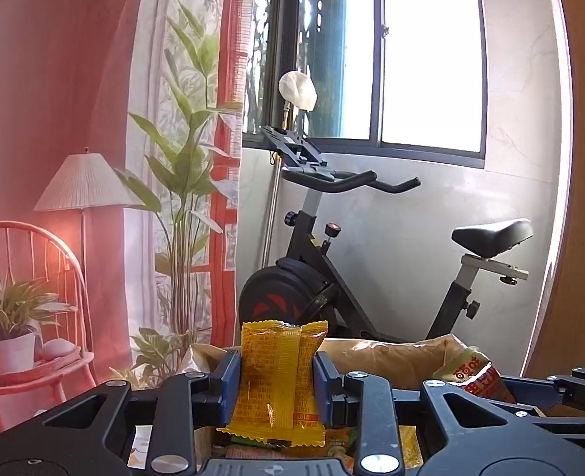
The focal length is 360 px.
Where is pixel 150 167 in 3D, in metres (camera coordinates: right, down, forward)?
(-0.342, -0.178, 0.814)

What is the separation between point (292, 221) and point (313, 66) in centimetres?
92.6

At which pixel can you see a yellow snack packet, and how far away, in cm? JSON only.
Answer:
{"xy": [277, 372], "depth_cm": 12.9}

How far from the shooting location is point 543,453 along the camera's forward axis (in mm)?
50

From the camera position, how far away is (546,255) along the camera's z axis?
95.8 centimetres

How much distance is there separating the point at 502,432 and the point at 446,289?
127.0 centimetres

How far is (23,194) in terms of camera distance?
0.567m

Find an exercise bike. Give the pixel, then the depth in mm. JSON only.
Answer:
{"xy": [335, 276], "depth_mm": 1191}

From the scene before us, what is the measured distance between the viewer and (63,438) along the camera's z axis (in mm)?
56

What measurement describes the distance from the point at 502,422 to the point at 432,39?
5.209ft

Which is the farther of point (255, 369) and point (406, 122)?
point (406, 122)

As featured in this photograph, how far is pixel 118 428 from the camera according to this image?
0.231ft

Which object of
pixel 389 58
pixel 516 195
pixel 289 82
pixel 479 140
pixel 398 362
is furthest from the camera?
pixel 289 82

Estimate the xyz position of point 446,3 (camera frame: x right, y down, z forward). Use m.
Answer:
(0.660, -1.015, 1.177)

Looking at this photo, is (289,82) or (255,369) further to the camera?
(289,82)

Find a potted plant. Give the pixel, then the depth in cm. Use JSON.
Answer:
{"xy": [2, 329], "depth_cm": 54.7}

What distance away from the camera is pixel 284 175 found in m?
1.027

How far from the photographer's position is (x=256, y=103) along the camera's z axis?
1.712 meters

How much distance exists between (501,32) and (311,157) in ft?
2.917

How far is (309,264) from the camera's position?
4.121 feet

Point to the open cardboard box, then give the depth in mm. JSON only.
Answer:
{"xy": [380, 357], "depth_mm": 364}
